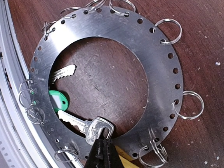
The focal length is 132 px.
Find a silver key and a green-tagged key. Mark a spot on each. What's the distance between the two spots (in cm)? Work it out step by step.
Silver key: pixel (92, 128), depth ≈ 10.5 cm
Green-tagged key: pixel (57, 100), depth ≈ 11.6 cm
Offset across the image ≈ 3.9 cm
Depth offset = 11.6 - 10.5 = 1.1 cm
Straight-line distance = √(offset across the image² + depth offset²) = √(3.9² + 1.1²) = 4.1 cm
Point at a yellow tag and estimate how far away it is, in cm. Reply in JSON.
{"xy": [125, 155], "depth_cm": 9.5}
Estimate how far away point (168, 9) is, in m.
0.09
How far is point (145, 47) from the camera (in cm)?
9.4
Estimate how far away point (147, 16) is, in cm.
9.7
